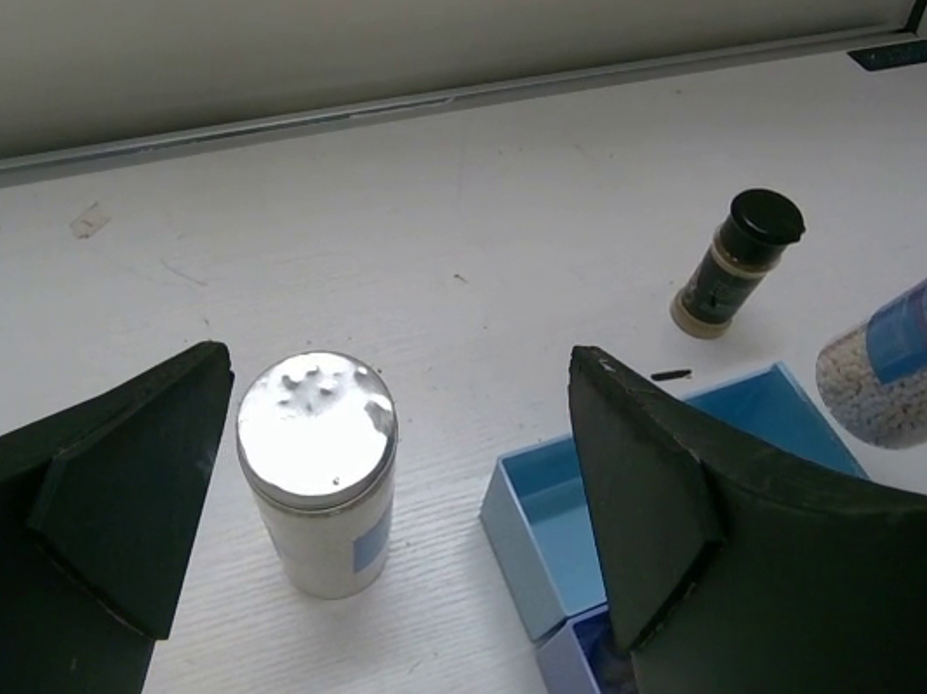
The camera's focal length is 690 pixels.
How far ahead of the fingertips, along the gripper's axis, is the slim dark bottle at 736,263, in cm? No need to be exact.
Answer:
18 centimeters
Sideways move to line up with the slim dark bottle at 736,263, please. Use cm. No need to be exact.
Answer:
19 centimeters to the right
